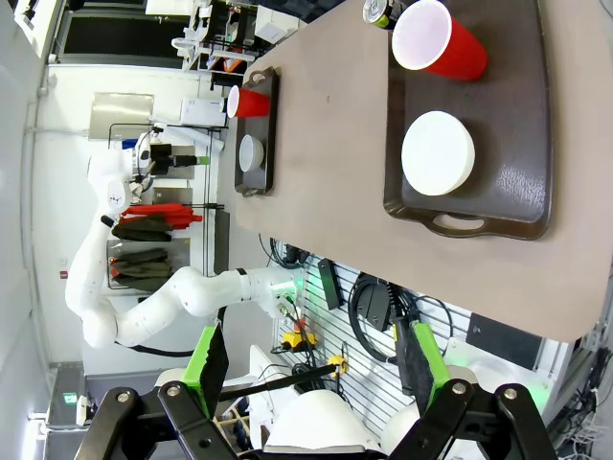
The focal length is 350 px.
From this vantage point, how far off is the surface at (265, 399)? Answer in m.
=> 1.31 meters
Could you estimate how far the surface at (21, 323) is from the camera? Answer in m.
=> 2.73 meters
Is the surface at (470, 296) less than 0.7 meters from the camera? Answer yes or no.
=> Yes
